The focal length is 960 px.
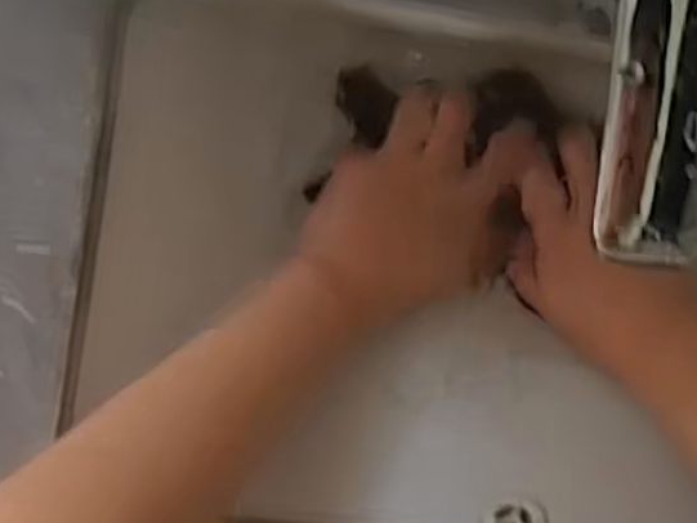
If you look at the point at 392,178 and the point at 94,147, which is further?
the point at 392,178

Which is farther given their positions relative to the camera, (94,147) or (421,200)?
(421,200)

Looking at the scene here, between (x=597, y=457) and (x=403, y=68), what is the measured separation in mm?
204

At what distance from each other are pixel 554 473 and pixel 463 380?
60 mm

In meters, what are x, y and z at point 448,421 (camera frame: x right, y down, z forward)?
(0.047, 0.074, 0.455)

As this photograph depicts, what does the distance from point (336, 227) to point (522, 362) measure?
0.363 feet

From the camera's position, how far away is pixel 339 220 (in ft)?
1.451

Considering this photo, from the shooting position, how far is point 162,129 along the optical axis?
0.421 meters

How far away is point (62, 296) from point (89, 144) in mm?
56

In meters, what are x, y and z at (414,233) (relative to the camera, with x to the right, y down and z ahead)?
(0.030, -0.012, 0.441)

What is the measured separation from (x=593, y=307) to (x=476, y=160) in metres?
0.087

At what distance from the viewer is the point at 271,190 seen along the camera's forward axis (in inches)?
19.04

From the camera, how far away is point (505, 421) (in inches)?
17.98

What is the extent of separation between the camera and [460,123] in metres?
0.448

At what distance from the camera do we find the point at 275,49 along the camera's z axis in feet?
1.532

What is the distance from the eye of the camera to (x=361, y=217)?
443 mm

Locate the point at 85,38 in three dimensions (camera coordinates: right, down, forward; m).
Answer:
(-0.091, -0.081, 0.372)

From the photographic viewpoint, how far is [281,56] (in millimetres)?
472

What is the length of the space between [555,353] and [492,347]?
3.1 cm

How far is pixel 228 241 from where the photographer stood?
18.39 inches

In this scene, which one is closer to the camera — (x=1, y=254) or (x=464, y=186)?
(x=1, y=254)
